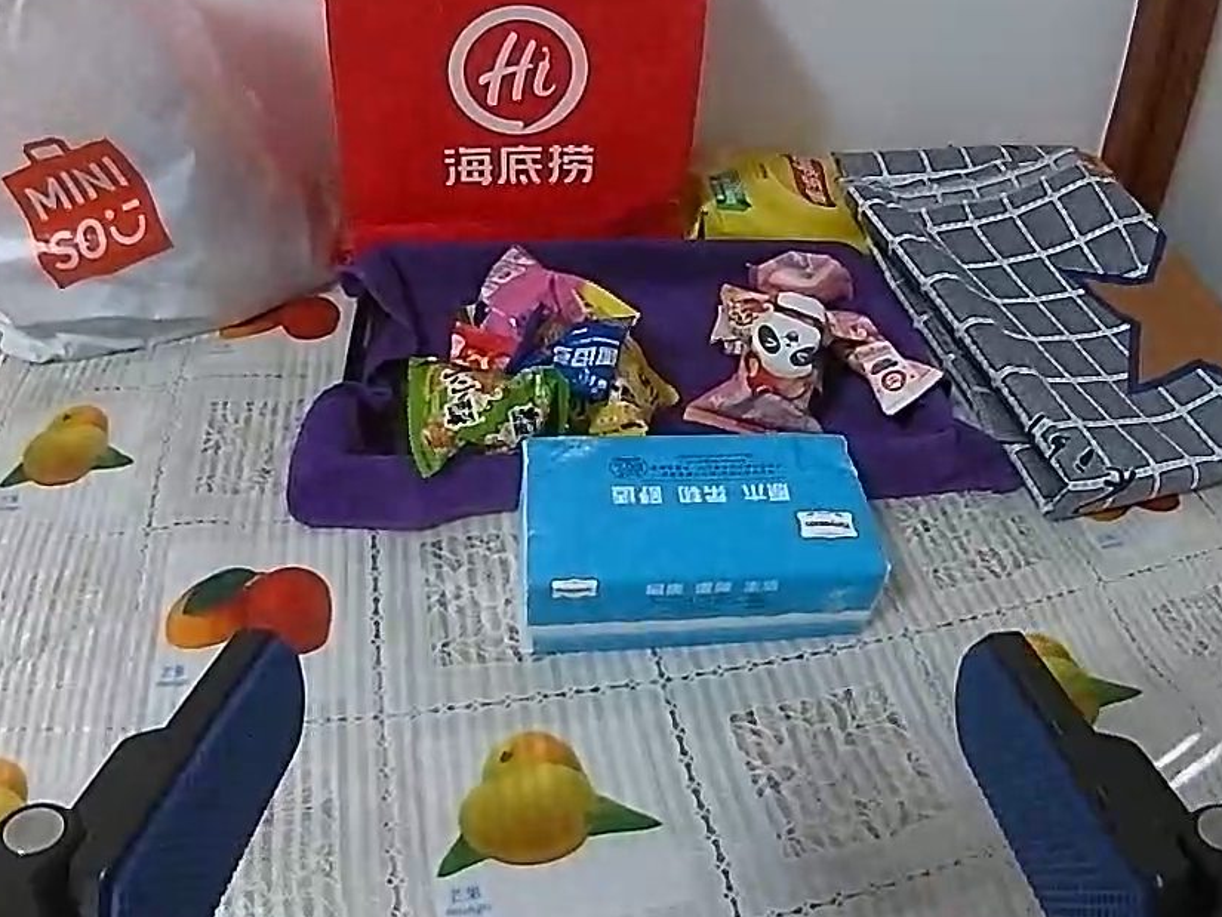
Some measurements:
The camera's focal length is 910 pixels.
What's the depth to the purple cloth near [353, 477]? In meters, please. 0.430 m, roughly.
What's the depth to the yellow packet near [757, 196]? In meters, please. 0.646 m, roughly.
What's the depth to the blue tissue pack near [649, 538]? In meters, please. 0.376 m, roughly.
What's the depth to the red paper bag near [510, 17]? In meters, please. 0.503 m, roughly.
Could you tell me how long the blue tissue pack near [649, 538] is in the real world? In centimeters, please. Around 15.4 cm long.
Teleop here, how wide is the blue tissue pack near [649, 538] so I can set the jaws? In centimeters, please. Close to 9.4 cm.
